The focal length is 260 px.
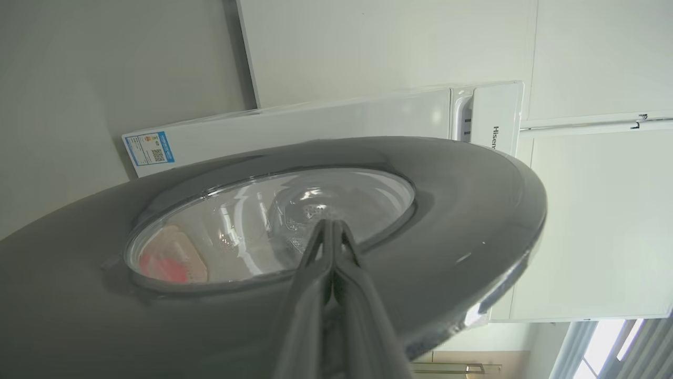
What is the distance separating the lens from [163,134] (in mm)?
479

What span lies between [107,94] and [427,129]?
68.5 centimetres

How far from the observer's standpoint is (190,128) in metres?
0.470

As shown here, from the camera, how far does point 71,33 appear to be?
0.485 metres

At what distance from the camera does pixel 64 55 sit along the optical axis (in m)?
0.469

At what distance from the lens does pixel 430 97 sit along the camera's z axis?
0.414 meters

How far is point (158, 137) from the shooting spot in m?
0.483

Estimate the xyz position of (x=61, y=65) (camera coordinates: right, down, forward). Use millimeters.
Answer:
(-529, -233, 461)

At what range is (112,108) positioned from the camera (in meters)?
0.555

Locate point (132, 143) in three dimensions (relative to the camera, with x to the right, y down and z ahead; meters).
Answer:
(-0.397, -0.082, 0.491)

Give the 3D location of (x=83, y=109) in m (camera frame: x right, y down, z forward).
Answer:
(-0.515, -0.156, 0.500)

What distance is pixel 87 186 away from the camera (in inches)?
19.35

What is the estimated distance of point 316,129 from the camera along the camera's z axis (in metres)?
0.451
